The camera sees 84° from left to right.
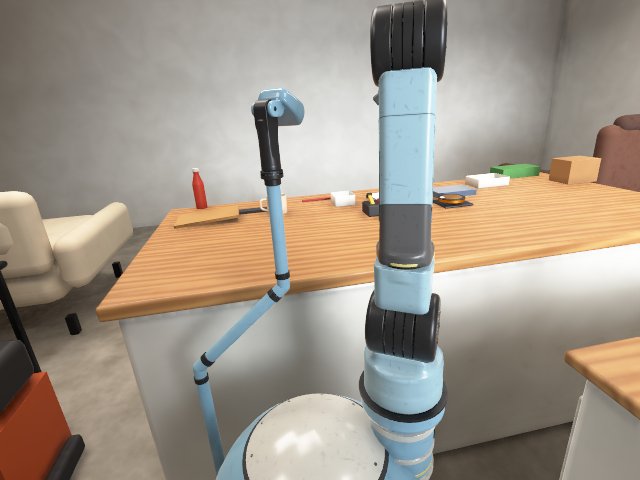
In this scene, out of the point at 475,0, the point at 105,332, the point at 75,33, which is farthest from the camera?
the point at 475,0

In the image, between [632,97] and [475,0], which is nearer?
[632,97]

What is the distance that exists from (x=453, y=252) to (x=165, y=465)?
1.25 metres

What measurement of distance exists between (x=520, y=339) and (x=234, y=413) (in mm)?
1105

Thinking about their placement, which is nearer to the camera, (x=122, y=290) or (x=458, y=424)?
(x=122, y=290)

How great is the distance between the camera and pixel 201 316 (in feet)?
3.59

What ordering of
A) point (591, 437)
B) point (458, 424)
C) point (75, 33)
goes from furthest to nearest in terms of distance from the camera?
point (75, 33) > point (458, 424) > point (591, 437)

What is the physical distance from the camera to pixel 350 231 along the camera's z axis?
1.48 metres

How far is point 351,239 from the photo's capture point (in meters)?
1.39

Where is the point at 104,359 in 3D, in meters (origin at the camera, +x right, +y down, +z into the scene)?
(-1.367, 0.758, 2.271)

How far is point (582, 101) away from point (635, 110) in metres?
0.78

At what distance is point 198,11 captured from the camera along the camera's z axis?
4.32 m

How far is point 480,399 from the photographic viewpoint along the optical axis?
4.775 ft

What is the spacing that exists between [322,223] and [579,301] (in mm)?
1062

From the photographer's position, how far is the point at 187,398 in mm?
1182

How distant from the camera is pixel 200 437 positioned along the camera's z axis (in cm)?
124.5

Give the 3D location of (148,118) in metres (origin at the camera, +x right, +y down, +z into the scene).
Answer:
(-2.199, -1.558, 4.589)

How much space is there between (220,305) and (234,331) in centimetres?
21.6

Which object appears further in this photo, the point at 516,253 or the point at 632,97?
the point at 632,97

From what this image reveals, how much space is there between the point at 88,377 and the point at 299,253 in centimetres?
172.3

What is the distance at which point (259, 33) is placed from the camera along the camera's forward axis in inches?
177.86

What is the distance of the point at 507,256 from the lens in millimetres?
1208

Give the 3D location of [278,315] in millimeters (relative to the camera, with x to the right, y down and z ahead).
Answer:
(-133, 242, 1146)
